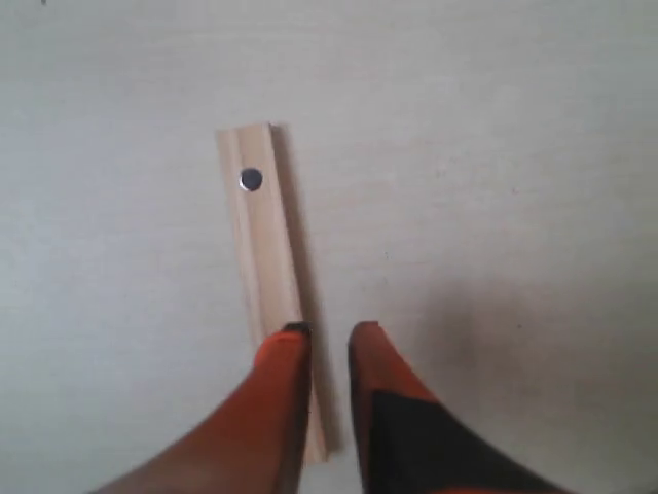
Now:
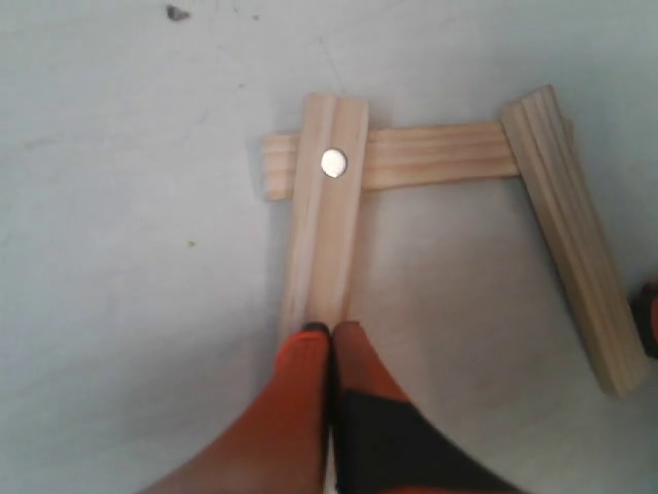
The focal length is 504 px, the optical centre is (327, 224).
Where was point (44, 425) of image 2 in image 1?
[527, 32]
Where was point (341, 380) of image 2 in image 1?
on the gripper
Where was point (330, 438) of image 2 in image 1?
on the gripper
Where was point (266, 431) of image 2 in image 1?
on the gripper
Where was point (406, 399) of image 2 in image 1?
on the gripper
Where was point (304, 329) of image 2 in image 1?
on the gripper
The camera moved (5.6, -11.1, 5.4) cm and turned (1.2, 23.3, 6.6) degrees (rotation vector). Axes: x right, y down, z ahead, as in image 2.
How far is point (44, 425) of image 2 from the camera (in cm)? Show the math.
Match in image 1: (527, 32)
Lens distortion: small
Without the rotation = (527, 32) rotated by (-1.2, -23.3, -6.6) degrees = (291, 47)
Parallax in y = 47 - 425 = -378 px
Pixels from centre = 47 - 224 = -177 px
Depth = (focal length · move down - pixels from centre · move ahead) / parallax = (504 · (-11.1) - (-177) · 5.4) / (-378) = (-5594.4 - (-955.8)) / (-378) = -4638.6 / (-378) = 12.3 cm
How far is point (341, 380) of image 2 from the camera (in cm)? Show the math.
Match in image 1: it moves with the camera, so can't triangulate
Depth ≈ 9.0 cm
